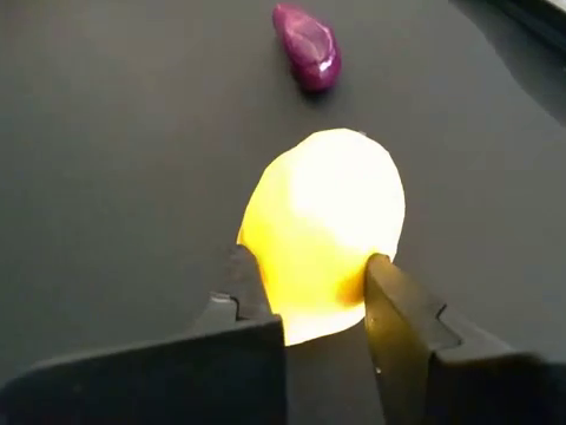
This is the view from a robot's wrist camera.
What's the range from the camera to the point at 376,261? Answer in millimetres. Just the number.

100

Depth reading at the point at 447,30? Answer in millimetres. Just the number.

191

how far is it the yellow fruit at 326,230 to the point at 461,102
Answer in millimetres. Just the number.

113

